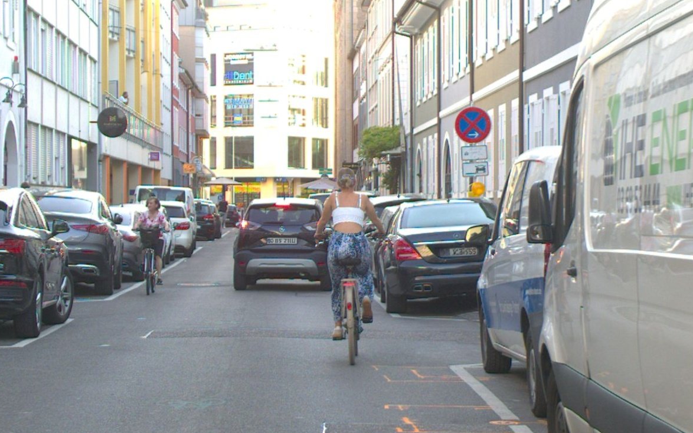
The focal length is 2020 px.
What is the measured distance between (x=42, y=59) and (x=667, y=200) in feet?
140

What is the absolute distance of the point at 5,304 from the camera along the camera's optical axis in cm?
2094

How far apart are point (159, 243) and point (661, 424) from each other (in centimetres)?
2565

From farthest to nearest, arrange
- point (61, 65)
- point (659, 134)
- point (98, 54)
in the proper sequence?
point (98, 54)
point (61, 65)
point (659, 134)

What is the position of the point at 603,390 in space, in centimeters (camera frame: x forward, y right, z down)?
(889, 113, 76)

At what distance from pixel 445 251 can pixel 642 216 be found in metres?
18.8

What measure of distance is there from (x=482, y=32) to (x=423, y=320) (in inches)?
1245

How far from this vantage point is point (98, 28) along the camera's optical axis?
6334 centimetres

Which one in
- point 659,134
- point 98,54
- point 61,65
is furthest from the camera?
point 98,54

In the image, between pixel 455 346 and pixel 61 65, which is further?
pixel 61 65

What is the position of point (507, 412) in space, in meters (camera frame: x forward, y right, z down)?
(14.54, 1.16, 1.40)

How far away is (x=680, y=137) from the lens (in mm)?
6843

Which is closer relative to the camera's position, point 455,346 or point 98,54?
point 455,346

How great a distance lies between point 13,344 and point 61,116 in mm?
32426

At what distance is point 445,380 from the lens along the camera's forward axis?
666 inches

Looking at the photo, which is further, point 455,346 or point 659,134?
point 455,346

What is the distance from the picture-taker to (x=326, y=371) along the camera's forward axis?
58.4ft

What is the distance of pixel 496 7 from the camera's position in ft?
177

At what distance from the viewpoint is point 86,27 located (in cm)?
5935

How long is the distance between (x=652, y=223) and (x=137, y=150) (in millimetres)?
72612

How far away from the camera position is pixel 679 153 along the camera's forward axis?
6900mm

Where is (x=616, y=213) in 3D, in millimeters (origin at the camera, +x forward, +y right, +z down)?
(8316, 1107, -10)

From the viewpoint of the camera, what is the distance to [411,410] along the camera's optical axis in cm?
1440
